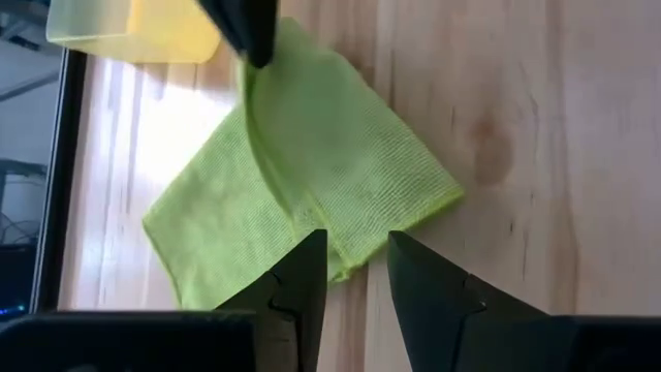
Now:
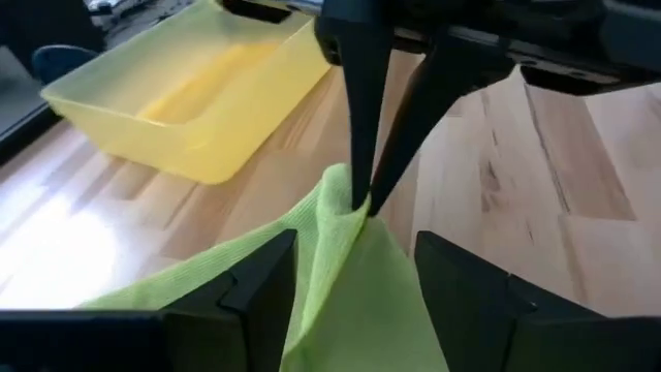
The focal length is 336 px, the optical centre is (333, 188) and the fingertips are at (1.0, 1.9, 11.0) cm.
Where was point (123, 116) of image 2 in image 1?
[117, 36]
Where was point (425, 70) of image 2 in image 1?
out of view
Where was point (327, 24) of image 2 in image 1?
out of view
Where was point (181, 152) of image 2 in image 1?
[161, 47]
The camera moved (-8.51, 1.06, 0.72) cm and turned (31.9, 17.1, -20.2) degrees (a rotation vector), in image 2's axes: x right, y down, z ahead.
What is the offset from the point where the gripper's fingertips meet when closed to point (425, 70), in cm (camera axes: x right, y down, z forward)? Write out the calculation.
Match in image 1: out of view, so can't triangulate
Estimated depth ~ 12.1 cm
Right of the camera = (x - centre x) * depth / focal length = (425 - 333) * 12.1 / 336 = 3.3 cm
Down from the camera = (y - centre y) * depth / focal length = (70 - 188) * 12.1 / 336 = -4.2 cm
Offset = (right, down, depth) - fingertips = (3.3, -4.2, 12.1) - (1.0, 1.9, 11.0) = (2.3, -6.1, 1.1) cm
Between the fingers? no
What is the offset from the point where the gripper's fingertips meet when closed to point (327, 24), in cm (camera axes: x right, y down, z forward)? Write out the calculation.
Match in image 1: out of view, so can't triangulate
Estimated depth ~ 12.2 cm
Right of the camera = (x - centre x) * depth / focal length = (327 - 333) * 12.2 / 336 = -0.2 cm
Down from the camera = (y - centre y) * depth / focal length = (24 - 188) * 12.2 / 336 = -6.0 cm
Offset = (right, down, depth) - fingertips = (-0.2, -6.0, 12.2) - (1.0, 1.9, 11.0) = (-1.2, -7.9, 1.2) cm
Between the fingers? no
